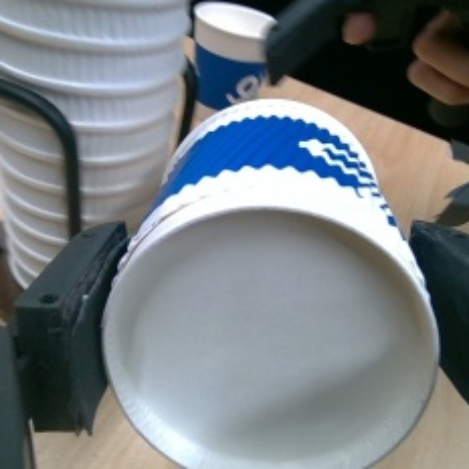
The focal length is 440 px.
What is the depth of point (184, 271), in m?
0.071
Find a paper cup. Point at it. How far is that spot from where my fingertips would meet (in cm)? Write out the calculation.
Where the fingertips would meet: at (258, 255), depth ≈ 11.4 cm
Paper cup: at (271, 332), depth ≈ 7.3 cm
Forward = object depth − fingertip depth = 7.3 − 11.4 = -4.1 cm
Right of the fingertips ≈ -0.1 cm
Down from the fingertips ≈ 1.0 cm
Distance = √(forward² + right² + down²) = √((-4.1)² + (-0.1)² + 1.0²) = 4.2 cm
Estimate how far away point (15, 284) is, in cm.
22.8
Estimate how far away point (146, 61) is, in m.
0.153
